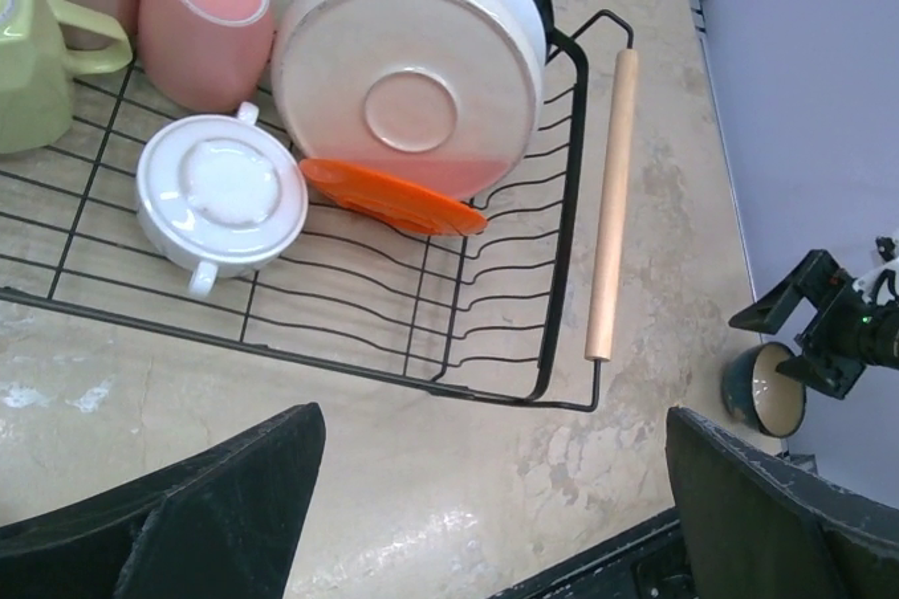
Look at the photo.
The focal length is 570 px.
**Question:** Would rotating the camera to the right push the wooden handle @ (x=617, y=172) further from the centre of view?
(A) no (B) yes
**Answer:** (A) no

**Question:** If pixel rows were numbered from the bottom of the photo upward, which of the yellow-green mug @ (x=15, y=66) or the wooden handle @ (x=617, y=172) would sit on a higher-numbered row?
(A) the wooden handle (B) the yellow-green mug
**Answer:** (B) the yellow-green mug

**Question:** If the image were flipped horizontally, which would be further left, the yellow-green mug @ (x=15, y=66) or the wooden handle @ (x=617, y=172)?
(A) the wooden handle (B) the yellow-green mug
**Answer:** (A) the wooden handle

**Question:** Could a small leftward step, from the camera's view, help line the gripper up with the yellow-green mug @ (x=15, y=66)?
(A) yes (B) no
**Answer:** (A) yes

